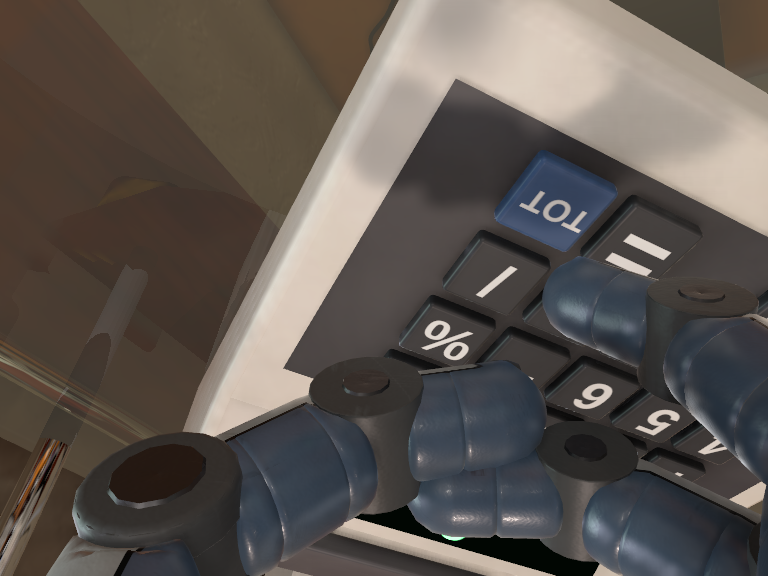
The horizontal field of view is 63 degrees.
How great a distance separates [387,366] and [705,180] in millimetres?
89

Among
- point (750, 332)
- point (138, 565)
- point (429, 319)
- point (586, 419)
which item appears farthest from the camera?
point (586, 419)

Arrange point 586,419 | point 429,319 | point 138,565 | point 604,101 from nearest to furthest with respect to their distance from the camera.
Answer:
point 138,565 → point 604,101 → point 429,319 → point 586,419

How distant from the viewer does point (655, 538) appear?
3.47 inches

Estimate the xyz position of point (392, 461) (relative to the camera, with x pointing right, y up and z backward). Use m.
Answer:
(0.001, -0.026, -0.096)

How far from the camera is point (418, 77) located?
130 mm

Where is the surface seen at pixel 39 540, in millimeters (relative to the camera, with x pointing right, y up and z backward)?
(-284, -208, -522)

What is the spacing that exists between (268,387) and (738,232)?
5.50 inches

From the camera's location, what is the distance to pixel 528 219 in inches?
5.78

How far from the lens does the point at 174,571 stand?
0.222ft

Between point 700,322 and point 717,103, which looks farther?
point 717,103

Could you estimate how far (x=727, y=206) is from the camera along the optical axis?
14.7cm

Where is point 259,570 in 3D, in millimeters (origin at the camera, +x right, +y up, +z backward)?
(-16, -37, -83)

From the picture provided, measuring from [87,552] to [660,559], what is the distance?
7.3 centimetres

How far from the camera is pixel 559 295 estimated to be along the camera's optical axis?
116 millimetres

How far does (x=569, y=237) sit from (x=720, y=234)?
37 millimetres

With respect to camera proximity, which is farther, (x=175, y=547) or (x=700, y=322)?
(x=700, y=322)

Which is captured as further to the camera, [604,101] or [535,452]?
[604,101]

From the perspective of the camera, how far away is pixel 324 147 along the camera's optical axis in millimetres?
171

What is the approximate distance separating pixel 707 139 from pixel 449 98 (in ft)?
0.185

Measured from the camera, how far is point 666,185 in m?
0.143

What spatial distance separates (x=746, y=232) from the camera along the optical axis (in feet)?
0.495

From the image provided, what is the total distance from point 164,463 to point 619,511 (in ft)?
0.212
